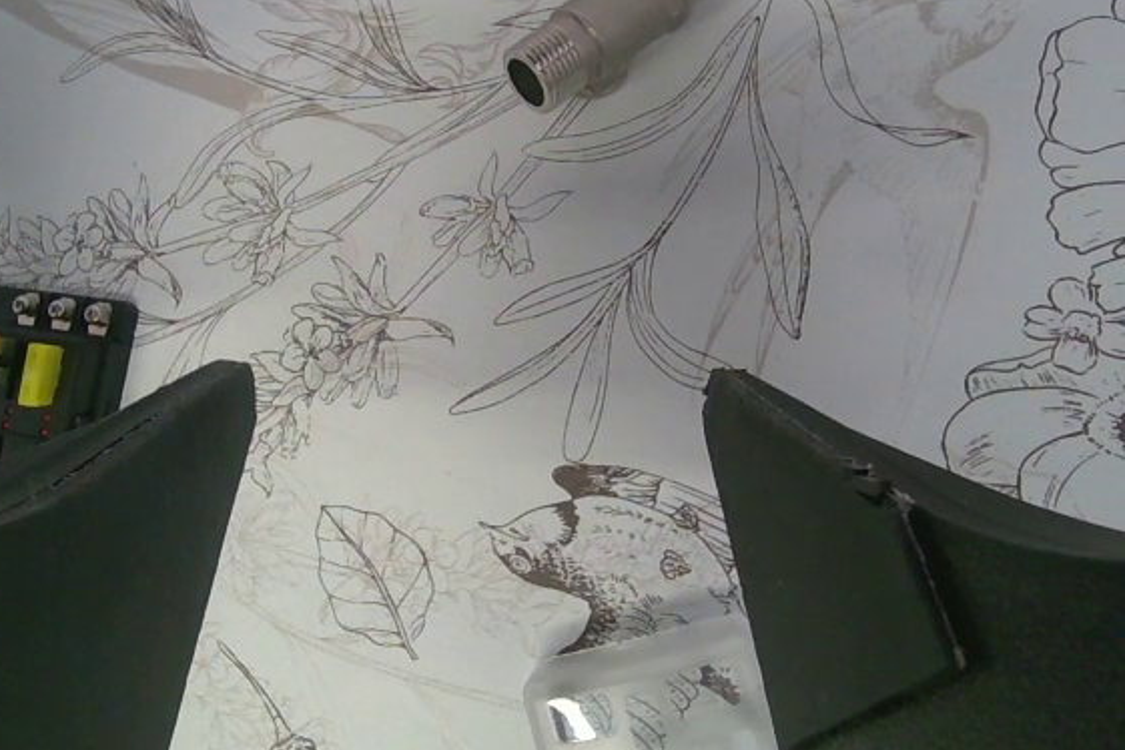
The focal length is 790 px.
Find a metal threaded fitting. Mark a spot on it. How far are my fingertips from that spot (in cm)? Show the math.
Where the fingertips would meet: at (459, 384), depth ≈ 14.9 cm
Metal threaded fitting: at (548, 73), depth ≈ 20.2 cm
Forward = object depth − fingertip depth = 20.2 − 14.9 = 5.3 cm
Right of the fingertips ≈ 2.1 cm
Down from the fingertips ≈ -7.3 cm
Total distance = √(forward² + right² + down²) = √(5.3² + 2.1² + (-7.3)²) = 9.3 cm
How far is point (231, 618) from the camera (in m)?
0.239
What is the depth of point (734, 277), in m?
0.221
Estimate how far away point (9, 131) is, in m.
0.297
